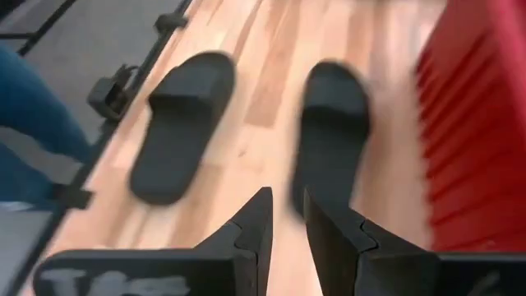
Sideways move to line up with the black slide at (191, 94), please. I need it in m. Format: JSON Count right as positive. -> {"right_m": -0.107}
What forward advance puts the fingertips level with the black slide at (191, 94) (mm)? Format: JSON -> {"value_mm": 257}
